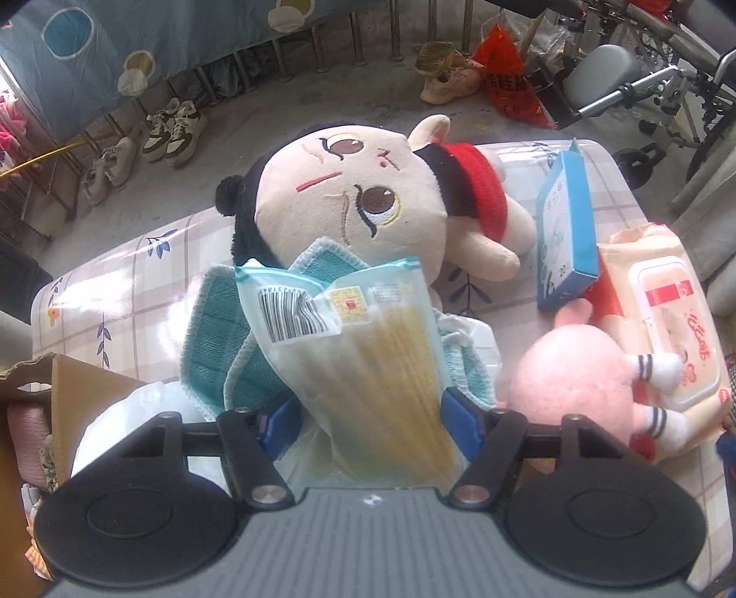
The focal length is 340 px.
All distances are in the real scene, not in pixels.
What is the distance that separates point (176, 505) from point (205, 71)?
56.08 inches

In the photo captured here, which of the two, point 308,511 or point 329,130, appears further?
point 329,130

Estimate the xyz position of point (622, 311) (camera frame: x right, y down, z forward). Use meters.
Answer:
(0.177, -0.001, 0.195)

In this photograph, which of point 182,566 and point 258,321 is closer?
point 182,566

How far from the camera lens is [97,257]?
0.32m

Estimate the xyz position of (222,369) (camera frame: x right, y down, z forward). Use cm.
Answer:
(-7.5, 2.8, 15.9)

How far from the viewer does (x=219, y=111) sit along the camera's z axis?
1.05 m

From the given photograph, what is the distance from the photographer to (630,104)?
478mm

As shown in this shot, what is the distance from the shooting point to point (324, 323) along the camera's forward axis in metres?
0.12

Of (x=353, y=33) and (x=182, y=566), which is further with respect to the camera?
(x=353, y=33)

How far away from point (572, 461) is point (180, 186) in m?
1.18

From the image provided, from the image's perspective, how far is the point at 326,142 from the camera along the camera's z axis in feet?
0.62

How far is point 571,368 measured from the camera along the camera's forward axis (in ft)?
0.53

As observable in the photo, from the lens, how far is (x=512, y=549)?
0.04m

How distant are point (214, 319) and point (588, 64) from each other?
90.5 centimetres

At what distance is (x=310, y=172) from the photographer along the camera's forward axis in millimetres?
176

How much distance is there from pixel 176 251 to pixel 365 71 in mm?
1136

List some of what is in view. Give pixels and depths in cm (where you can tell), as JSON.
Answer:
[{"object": "table", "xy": [115, 285], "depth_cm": 29.9}, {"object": "big-headed plush doll", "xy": [349, 193], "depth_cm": 17.3}, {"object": "teal cloth", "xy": [217, 335], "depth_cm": 15.4}, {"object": "blue carton", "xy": [566, 238], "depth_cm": 20.2}, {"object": "cardboard box", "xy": [68, 387]}]
